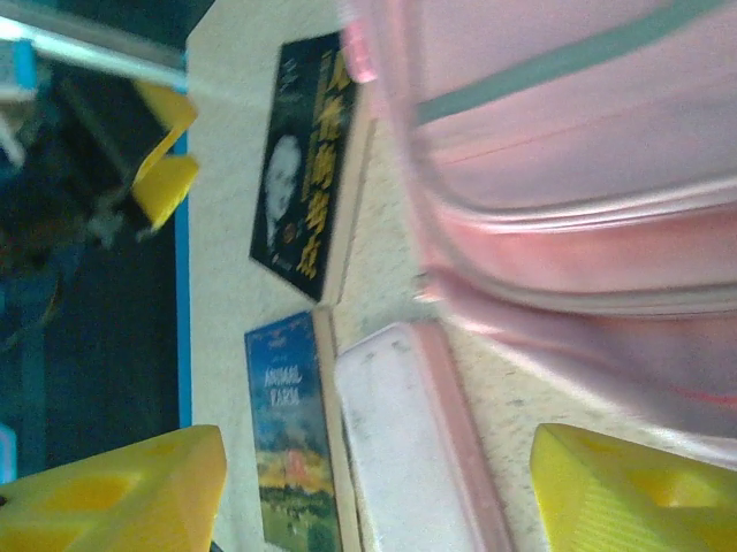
From the camera's view, which way would the book at column 320, row 125 have to be slid to move it toward the gripper, left or right?
Answer: right
From the camera's view, which way should the gripper move to get away from the book at column 320, row 125: left or right?
Answer: right
